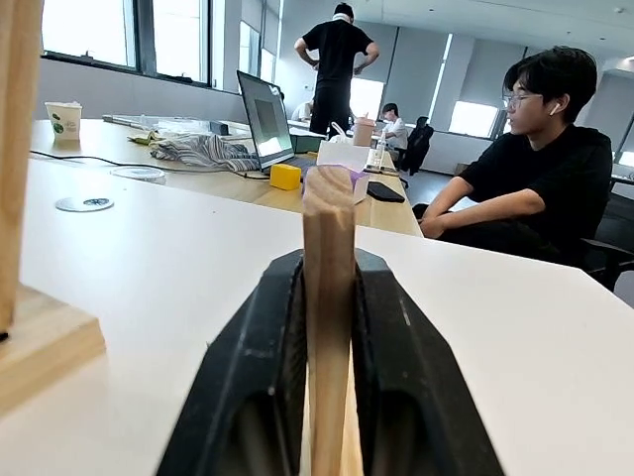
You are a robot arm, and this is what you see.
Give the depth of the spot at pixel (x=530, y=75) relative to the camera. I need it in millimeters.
924 millimetres.

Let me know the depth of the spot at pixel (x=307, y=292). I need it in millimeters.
The camera is 79 millimetres from the spot at pixel (x=307, y=292).

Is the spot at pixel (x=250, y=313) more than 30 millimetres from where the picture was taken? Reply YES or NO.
YES

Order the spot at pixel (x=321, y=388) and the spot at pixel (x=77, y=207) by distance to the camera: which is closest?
The spot at pixel (x=321, y=388) is nearer the lens.

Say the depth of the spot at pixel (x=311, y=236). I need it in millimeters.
Looks like 74 millimetres.

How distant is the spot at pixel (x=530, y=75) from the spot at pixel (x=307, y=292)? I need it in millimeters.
Just about 1191 millimetres.

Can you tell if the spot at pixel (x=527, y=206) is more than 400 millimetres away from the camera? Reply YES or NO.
YES

